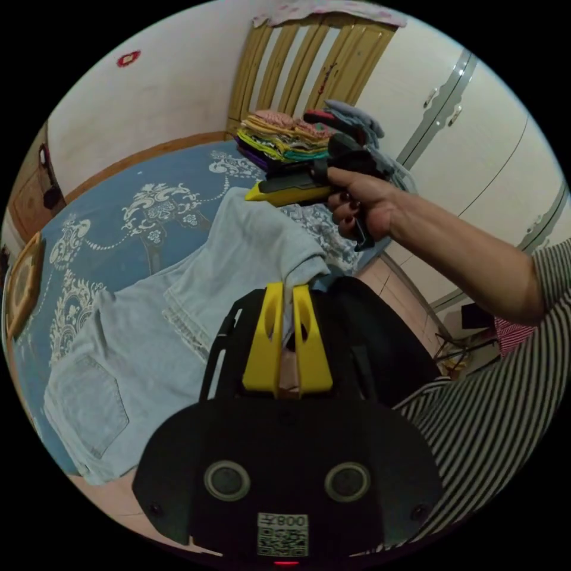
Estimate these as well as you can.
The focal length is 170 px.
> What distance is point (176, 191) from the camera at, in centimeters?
About 50.6 centimeters
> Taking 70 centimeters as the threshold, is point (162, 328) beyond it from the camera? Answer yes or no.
No
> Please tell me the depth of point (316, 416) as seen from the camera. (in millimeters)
About 47 millimeters
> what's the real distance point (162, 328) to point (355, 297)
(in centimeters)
About 48.7 centimeters
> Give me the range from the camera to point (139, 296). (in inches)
About 12.1 inches
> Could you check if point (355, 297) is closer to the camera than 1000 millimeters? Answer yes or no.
Yes
